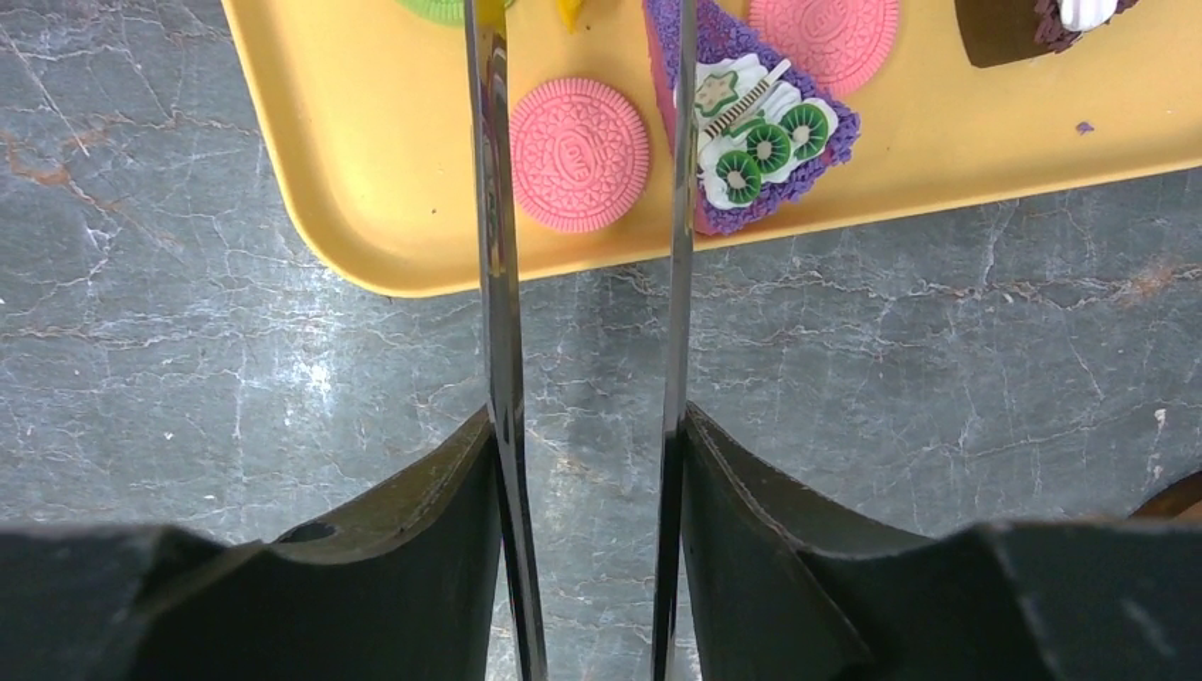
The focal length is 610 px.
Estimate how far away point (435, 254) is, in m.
0.192
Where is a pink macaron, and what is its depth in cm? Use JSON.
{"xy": [577, 131], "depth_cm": 17.8}
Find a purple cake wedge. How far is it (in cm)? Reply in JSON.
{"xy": [774, 149], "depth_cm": 15.1}
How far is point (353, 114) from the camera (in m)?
0.178
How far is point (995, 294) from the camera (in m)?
0.212
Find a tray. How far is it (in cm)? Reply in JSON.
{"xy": [356, 70], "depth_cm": 17.5}
